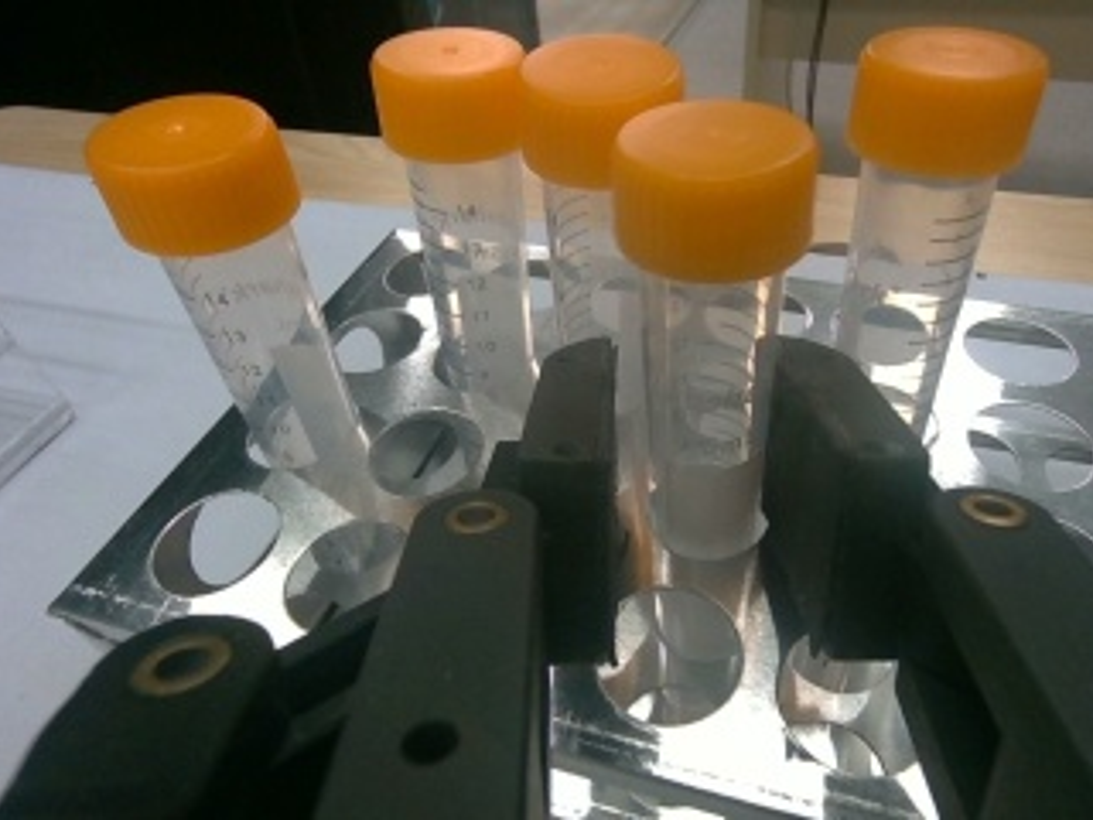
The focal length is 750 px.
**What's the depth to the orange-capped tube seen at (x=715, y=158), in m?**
roughly 0.061 m

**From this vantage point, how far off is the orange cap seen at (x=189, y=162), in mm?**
roughly 82 mm

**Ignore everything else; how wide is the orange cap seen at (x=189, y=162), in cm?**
roughly 1.9 cm

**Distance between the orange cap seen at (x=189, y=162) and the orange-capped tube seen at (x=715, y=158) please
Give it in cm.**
roughly 6.0 cm

